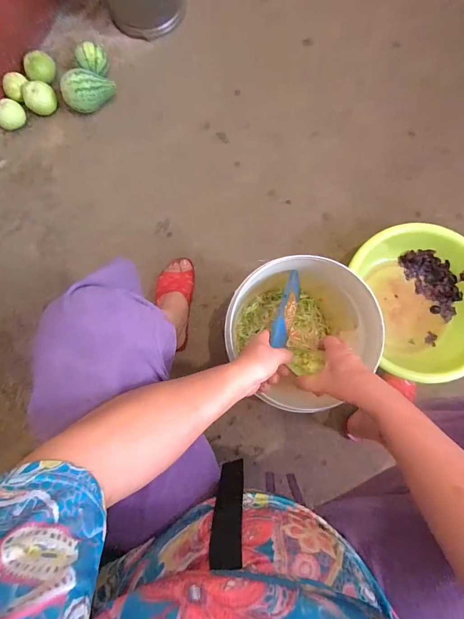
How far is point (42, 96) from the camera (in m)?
0.805
